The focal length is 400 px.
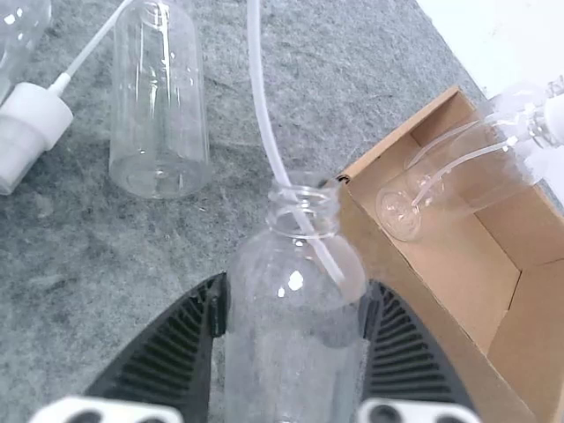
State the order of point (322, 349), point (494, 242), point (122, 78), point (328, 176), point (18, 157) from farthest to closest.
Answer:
point (494, 242) > point (328, 176) > point (122, 78) > point (18, 157) > point (322, 349)

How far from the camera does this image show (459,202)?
23.1 cm

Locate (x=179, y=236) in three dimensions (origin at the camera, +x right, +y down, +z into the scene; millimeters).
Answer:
(-53, 11, 189)

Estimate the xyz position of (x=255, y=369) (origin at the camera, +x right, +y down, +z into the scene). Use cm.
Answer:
(-1.1, 4.9, 12.4)

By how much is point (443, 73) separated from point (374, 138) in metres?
0.15

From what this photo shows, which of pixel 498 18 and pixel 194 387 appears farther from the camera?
pixel 498 18

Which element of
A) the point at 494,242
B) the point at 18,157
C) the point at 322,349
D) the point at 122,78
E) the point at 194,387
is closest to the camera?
the point at 194,387

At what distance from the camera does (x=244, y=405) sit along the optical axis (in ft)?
0.42

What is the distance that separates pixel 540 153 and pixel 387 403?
160 millimetres

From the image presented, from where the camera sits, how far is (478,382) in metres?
0.19

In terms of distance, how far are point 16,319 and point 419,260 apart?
22.0 cm

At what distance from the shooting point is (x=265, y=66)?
0.870ft

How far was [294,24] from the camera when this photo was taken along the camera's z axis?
0.30m

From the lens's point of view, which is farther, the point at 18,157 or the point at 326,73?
the point at 326,73

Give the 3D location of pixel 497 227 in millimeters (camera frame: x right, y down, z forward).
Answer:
(162, 12, 312)

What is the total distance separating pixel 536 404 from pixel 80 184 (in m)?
0.24

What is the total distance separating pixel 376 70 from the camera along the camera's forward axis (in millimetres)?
332

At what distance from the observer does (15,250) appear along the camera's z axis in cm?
15.4

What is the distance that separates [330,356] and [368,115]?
22.0 centimetres

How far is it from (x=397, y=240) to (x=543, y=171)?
94mm

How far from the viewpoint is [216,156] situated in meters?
0.22

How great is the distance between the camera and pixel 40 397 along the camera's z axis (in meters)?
0.14

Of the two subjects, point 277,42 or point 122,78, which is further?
point 277,42
